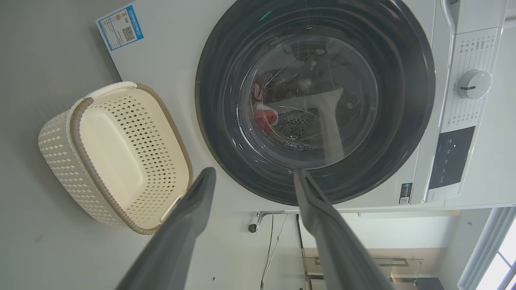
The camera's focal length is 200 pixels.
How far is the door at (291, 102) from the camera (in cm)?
36.5
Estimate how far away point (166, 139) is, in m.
0.460
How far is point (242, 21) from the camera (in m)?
0.327
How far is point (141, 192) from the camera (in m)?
0.447
